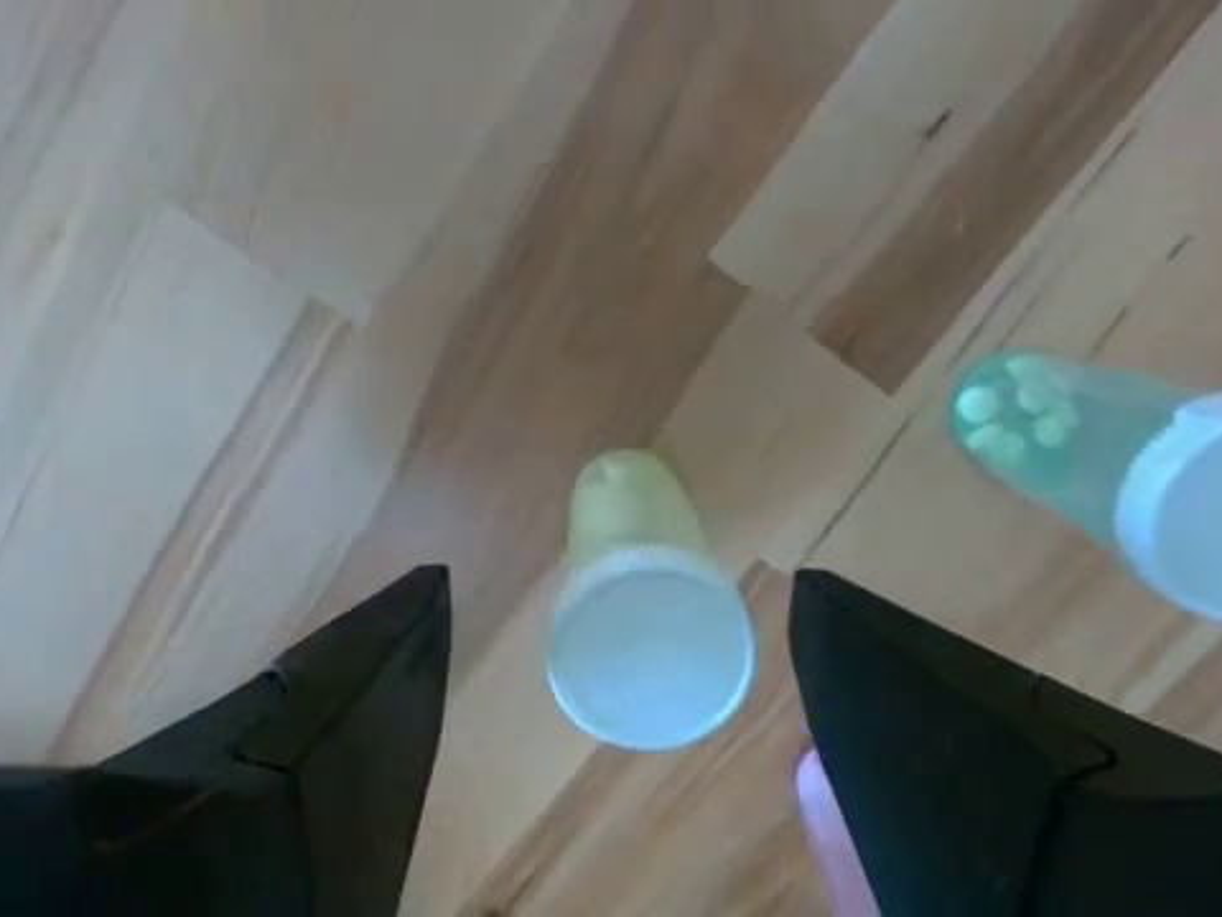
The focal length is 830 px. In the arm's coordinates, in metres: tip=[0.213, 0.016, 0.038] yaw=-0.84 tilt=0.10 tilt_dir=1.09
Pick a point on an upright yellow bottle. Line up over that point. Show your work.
Upright yellow bottle: at (647, 635)
Where the gripper would land: (636, 609)
Error right in the picture ≈ 0.001 m
Error up in the picture ≈ 0.000 m
Picture right, in the arm's axes = (cos(yaw), sin(yaw)) = (cos(-0.84), sin(-0.84)) = (0.667, -0.745)
Picture up, in the arm's axes = (-sin(yaw), cos(yaw)) = (0.745, 0.667)
Move = error right · picture right + error up · picture up = 0.001 · (0.667, -0.745) + 0.000 · (0.745, 0.667) = (0.001, -0.001) m
New position = tip + move = (0.213, 0.016) + (0.001, -0.001) = (0.214, 0.015) m
Distance to move = √(0.001² + (-0.001)²) = 0.001 m
Lined up to begin with (within 0.02 m)? 0.001 < 0.02, so yes
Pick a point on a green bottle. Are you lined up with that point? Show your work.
Green bottle: at (1162, 480)
Where the gripper would land: (636, 609)
Error right in the picture ≈ 0.064 m
Error up in the picture ≈ 0.019 m
Picture right, in the arm's axes = (cos(yaw), sin(yaw)) = (cos(-0.84), sin(-0.84)) = (0.667, -0.745)
Picture up, in the arm's axes = (-sin(yaw), cos(yaw)) = (0.745, 0.667)
Move = error right · picture right + error up · picture up = 0.064 · (0.667, -0.745) + 0.019 · (0.745, 0.667) = (0.057, -0.035) m
New position = tip + move = (0.213, 0.016) + (0.057, -0.035) = (0.270, -0.019) m
Distance to move = √(0.057² + (-0.035)²) = 0.067 m
Lined up (within 0.02 m)? 0.067 ≥ 0.02, so no
